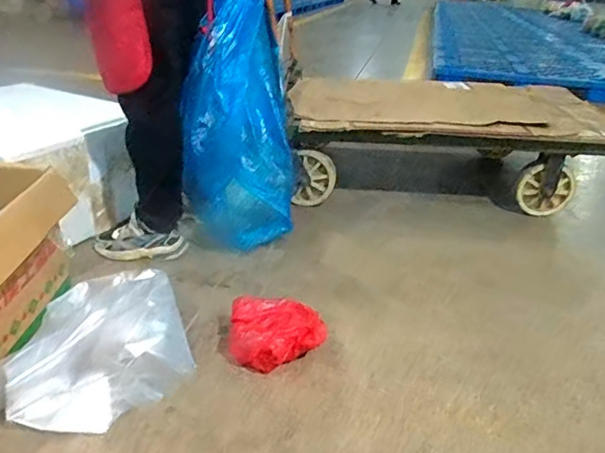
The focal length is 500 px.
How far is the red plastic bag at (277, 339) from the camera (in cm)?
99.0
